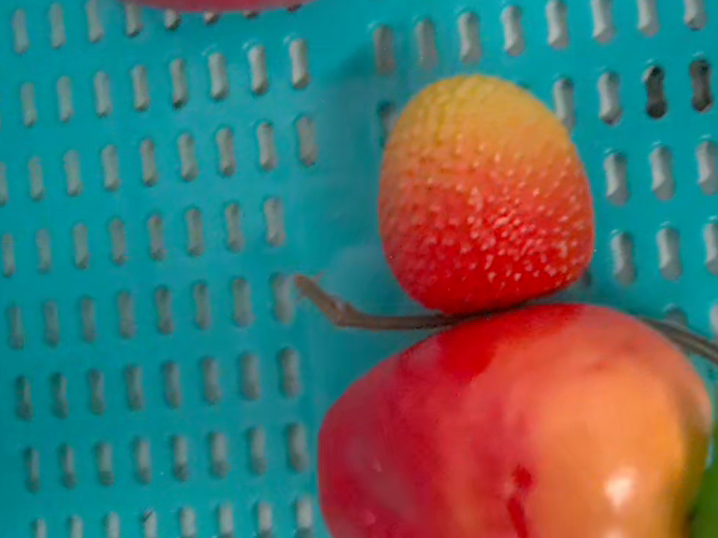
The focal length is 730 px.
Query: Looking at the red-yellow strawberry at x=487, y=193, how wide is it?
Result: 3.5 cm
